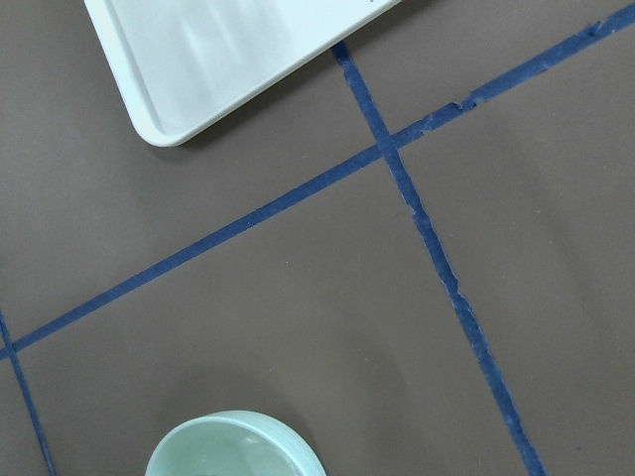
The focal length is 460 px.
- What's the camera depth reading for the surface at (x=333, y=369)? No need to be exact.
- Looks like 0.32 m.
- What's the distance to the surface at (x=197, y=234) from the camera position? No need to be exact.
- Close to 0.36 m.
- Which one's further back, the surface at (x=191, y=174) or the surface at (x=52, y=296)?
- the surface at (x=52, y=296)
